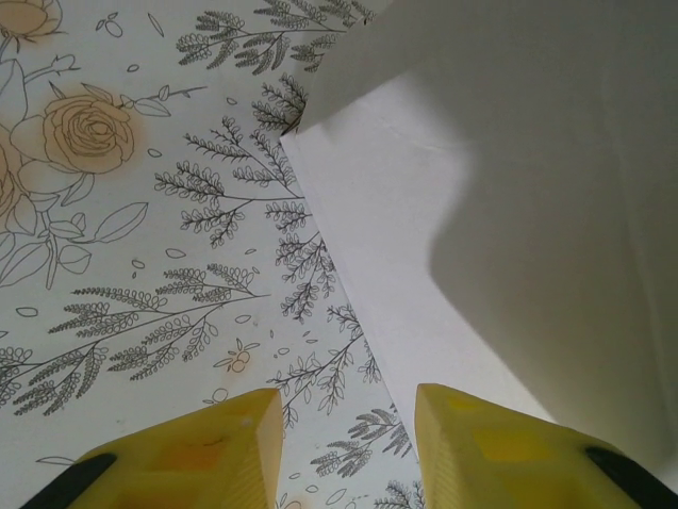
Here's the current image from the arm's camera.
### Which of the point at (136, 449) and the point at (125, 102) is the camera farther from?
point at (125, 102)

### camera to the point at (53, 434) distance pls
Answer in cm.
13.2

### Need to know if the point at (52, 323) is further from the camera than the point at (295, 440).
nope

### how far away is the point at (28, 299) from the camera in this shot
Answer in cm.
12.9

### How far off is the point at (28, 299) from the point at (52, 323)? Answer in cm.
1.0

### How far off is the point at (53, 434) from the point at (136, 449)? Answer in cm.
9.3

